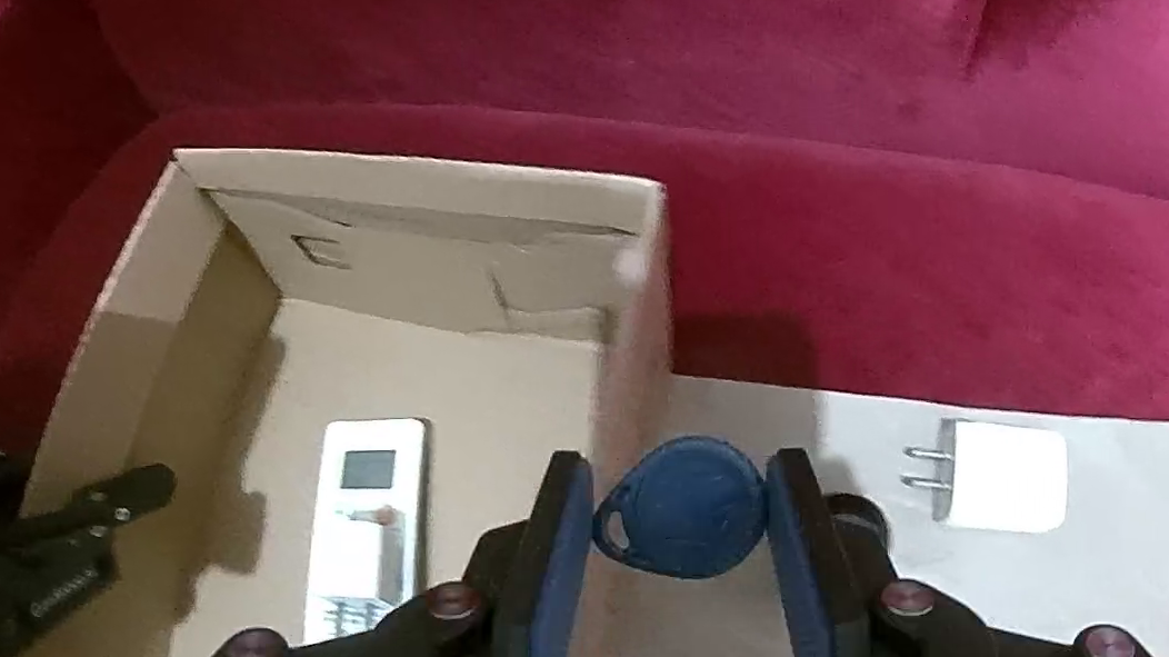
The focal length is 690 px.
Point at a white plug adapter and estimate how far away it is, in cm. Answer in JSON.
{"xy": [997, 477], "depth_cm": 24.3}
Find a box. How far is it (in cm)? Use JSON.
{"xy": [126, 369], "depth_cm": 20.5}
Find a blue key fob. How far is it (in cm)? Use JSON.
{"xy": [692, 507], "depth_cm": 12.4}
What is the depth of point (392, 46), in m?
0.38
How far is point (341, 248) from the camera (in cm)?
27.2
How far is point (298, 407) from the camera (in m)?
0.29
